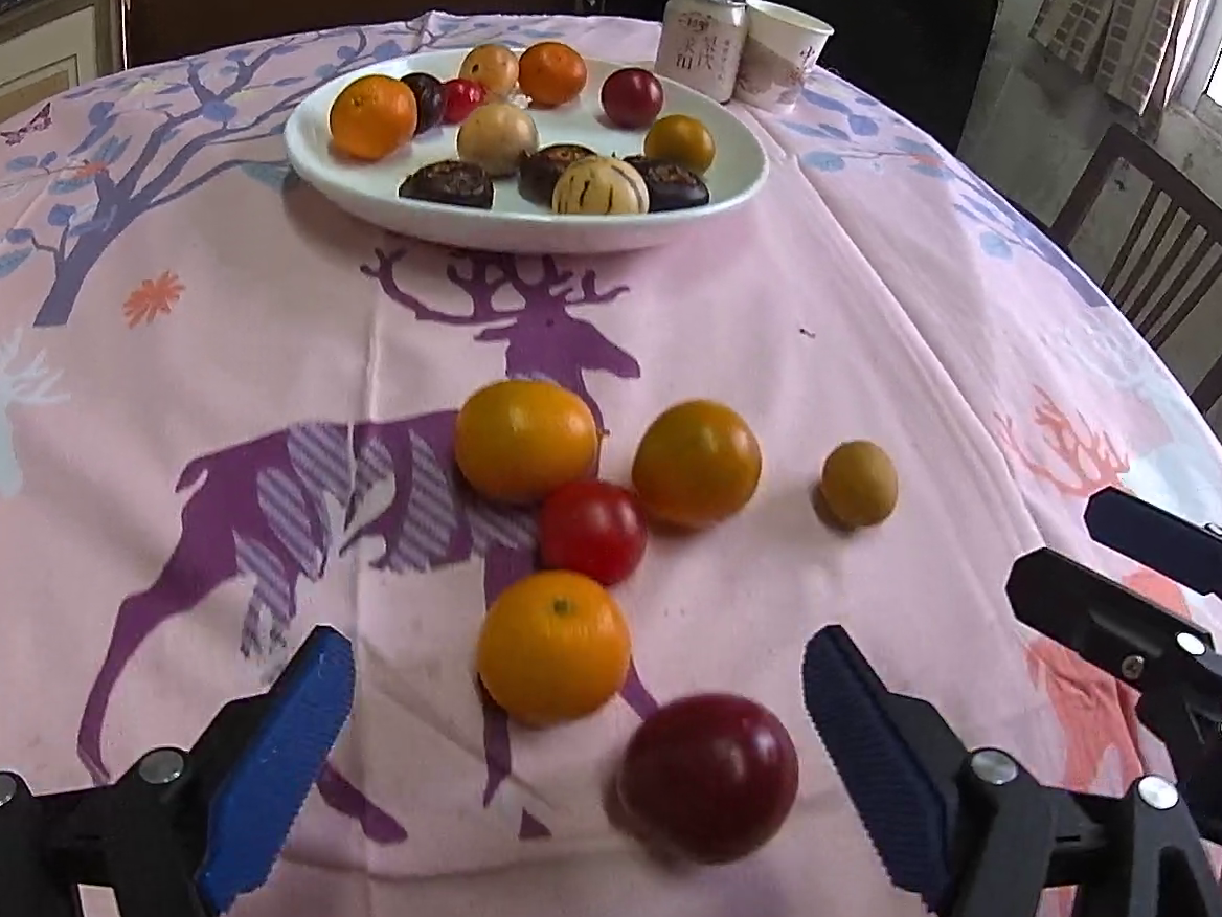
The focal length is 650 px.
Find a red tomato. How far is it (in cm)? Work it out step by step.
Location: (594, 534)
Endpoints: (540, 512), (644, 546)
Size in the image = sqrt((644 - 540)^2 + (546 - 512)^2) = 109 px
Physical size ≈ 2.9 cm
Distance = focal length * physical size / size in the image = 650 * 2.9 / 109 = 17.3 cm
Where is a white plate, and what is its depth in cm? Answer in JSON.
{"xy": [583, 113], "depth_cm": 37.6}
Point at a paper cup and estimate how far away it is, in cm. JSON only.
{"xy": [781, 52], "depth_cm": 40.3}
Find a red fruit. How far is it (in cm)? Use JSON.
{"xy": [710, 775], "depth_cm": 11.9}
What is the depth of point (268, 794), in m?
0.075
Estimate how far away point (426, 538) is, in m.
0.183
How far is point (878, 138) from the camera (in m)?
0.432
